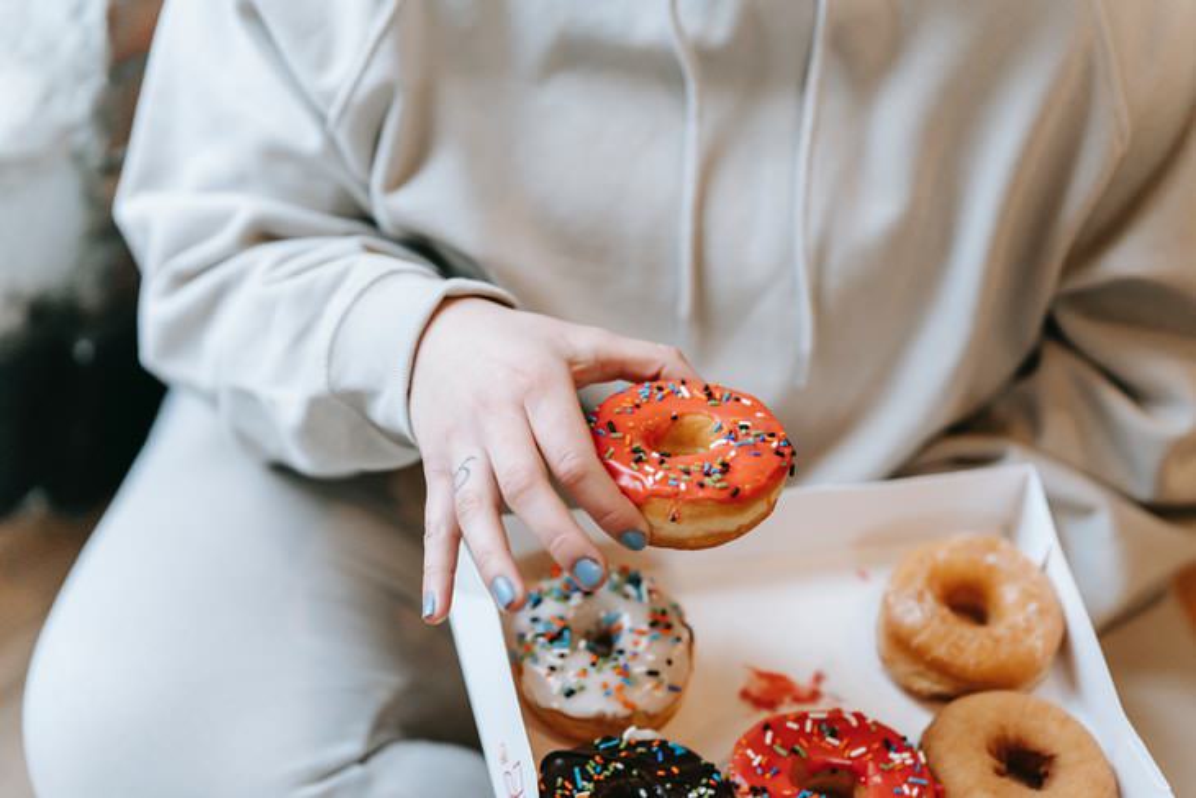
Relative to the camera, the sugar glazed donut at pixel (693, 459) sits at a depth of 85 centimeters.
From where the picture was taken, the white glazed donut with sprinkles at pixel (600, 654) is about 98 centimeters away.
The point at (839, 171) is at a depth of 99 centimeters.
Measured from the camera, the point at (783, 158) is 99 centimeters away.
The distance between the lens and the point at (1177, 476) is 99 centimeters.
